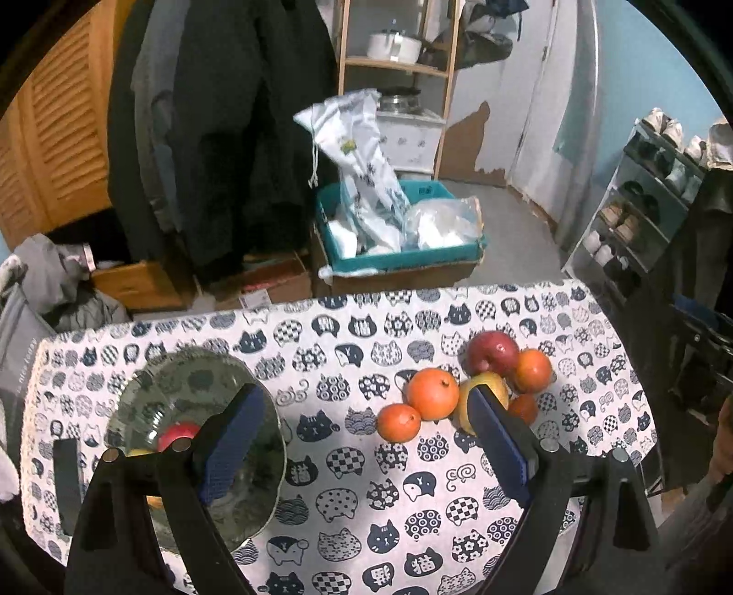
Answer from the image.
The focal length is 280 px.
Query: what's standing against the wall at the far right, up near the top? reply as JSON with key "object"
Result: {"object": "shoe rack"}
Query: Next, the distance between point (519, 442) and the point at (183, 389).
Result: 38.0 cm
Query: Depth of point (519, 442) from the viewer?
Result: 7.1 cm
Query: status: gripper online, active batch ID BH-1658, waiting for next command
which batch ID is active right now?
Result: BH-1658
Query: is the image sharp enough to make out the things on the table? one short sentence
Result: Yes, the tabletop is bright and clear enough to make out the items on it.
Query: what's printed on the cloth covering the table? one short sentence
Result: It has rows of black, grey and white cartoon cats on a white background.
